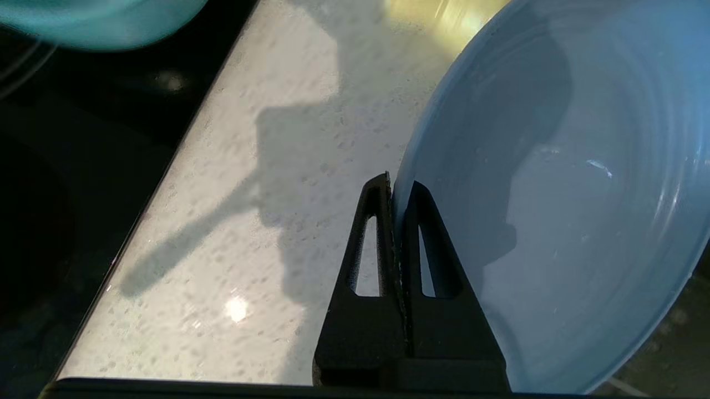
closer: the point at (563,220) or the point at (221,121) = the point at (221,121)
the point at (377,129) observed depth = 6.8 inches
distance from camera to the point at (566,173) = 7.3 inches
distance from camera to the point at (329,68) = 6.6 inches
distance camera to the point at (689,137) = 7.2 inches
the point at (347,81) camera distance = 6.7 inches
